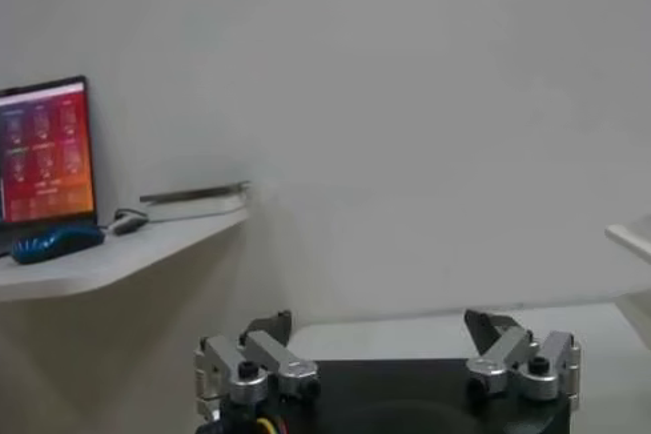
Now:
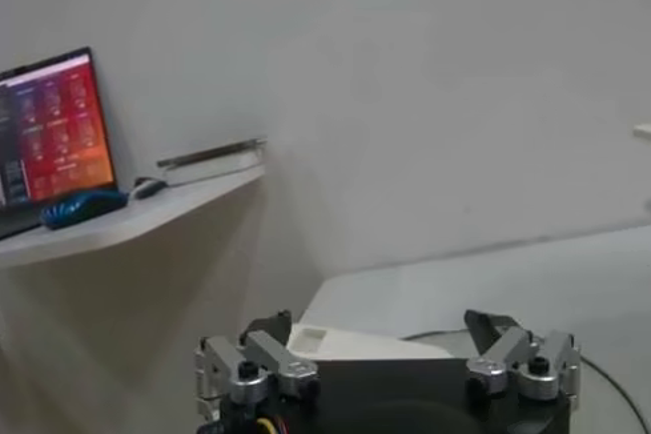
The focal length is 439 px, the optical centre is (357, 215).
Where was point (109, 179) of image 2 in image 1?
[90, 208]
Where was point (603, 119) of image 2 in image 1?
[582, 193]
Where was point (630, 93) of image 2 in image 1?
[608, 172]
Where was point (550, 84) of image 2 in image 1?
[533, 156]
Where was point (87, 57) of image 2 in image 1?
[81, 85]
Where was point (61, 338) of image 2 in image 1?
[19, 365]
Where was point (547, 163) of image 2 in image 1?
[527, 231]
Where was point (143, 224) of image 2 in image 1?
[116, 270]
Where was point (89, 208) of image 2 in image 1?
[64, 245]
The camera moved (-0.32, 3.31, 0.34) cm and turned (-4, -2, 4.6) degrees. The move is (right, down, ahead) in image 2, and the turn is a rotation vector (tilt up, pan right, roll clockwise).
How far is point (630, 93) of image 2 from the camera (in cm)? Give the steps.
Same point in image 1: (608, 172)
Lens distortion: small
With the camera's turn undone = (608, 172) rotated by (4, 2, -4.6) degrees = (626, 118)
Disparity in y = 118 - 93 = 25 px
Pixels from centre = 118 - 215 = -97 px
Depth = (focal length · move down - pixels from centre · move ahead) / disparity = (439 · 3.31 - (-97) · 0.34) / 25 = (1453.09 - (-32.98)) / 25 = 1486.07 / 25 = 59.4 cm
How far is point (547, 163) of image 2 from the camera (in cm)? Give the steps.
Same point in image 1: (527, 231)
Lens distortion: small
With the camera's turn undone = (527, 231) rotated by (4, 2, -4.6) degrees = (545, 186)
Disparity in y = 186 - 163 = 23 px
Pixels from centre = 186 - 215 = -29 px
Depth = (focal length · move down - pixels from centre · move ahead) / disparity = (439 · 3.31 - (-29) · 0.34) / 23 = (1453.09 - (-9.86)) / 23 = 1462.95 / 23 = 63.6 cm
